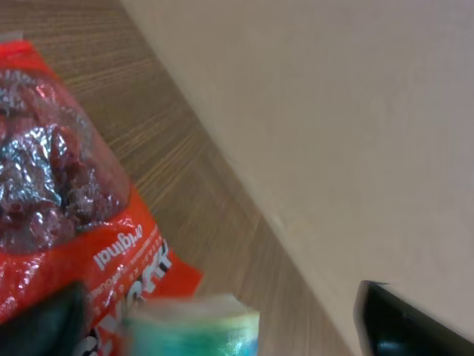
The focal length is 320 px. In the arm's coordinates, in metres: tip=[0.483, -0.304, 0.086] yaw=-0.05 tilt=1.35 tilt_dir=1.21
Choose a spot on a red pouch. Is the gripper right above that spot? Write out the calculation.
Red pouch: at (32, 221)
Spot straight below the gripper: (46, 347)
Gap right in the picture ≈ -0.037 m
Gap up in the picture ≈ 0.032 m
Picture right, in the arm's axes = (cos(yaw), sin(yaw)) = (cos(-0.05), sin(-0.05)) = (0.999, -0.050)
Picture up, in the arm's axes = (-sin(yaw), cos(yaw)) = (0.050, 0.999)
Move = gap right × picture right + gap up × picture up = -0.037 × (0.999, -0.050) + 0.032 × (0.050, 0.999) = (-0.035, 0.034) m
Target = tip + move = (0.483, -0.304) + (-0.035, 0.034) = (0.448, -0.270) m
Distance to move = √((-0.035)² + 0.034²) = 0.049 m
Lined up (within 0.02 m)? 0.049 ≥ 0.02, so no
